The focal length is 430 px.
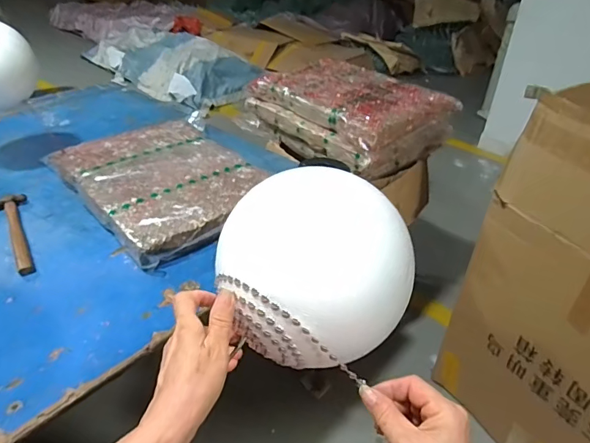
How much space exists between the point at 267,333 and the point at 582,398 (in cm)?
93.9

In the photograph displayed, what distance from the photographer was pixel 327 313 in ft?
1.17

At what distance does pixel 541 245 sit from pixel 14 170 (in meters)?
1.28

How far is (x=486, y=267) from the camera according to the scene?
1079 millimetres

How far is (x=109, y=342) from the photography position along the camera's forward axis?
0.68 metres

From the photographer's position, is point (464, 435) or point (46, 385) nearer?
point (464, 435)

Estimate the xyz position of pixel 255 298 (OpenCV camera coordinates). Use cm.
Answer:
(-3.3, 6.5, 36.5)

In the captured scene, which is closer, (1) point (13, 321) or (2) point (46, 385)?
(2) point (46, 385)

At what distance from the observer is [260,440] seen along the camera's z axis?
4.161 ft

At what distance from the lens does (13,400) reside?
0.59 meters

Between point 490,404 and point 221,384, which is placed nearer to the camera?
point 221,384

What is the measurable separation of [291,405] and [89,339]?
2.640ft

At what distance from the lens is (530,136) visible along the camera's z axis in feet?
2.97

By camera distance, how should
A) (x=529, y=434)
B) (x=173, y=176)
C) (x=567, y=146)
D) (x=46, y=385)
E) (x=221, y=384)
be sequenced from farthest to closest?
(x=529, y=434), (x=173, y=176), (x=567, y=146), (x=46, y=385), (x=221, y=384)

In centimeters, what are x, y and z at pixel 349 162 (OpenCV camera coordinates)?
(14.2, -15.5, 112.9)

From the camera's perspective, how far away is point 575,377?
96.6 centimetres

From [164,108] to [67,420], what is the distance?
47.35 inches

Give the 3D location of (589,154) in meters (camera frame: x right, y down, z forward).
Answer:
(0.556, -0.126, 0.804)

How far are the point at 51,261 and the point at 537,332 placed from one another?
1.06m

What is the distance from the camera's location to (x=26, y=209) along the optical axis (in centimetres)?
96.0

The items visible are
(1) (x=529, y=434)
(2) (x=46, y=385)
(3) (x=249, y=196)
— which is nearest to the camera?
(3) (x=249, y=196)

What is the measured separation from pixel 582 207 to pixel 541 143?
0.491 ft

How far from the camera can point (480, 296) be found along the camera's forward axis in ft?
3.69
